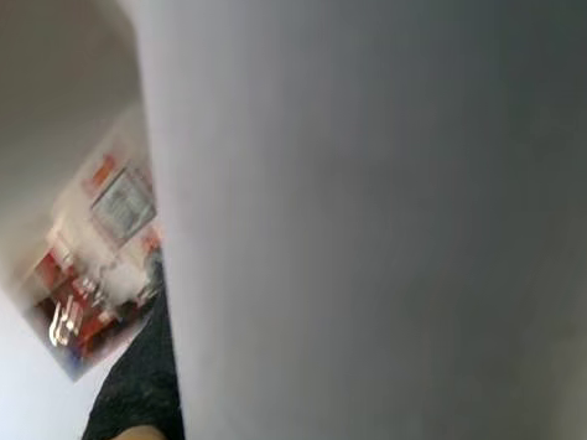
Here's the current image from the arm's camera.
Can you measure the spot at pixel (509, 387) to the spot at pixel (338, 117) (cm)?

About 3.0 centimetres, straight-line.

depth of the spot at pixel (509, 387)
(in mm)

It's 48 millimetres away.

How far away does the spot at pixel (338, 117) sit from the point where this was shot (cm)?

Roughly 4.0 centimetres from the viewpoint.

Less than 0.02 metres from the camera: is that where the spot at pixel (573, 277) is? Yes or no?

no

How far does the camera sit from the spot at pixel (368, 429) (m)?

0.048 metres from the camera.

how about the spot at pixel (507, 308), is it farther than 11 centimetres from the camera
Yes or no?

no

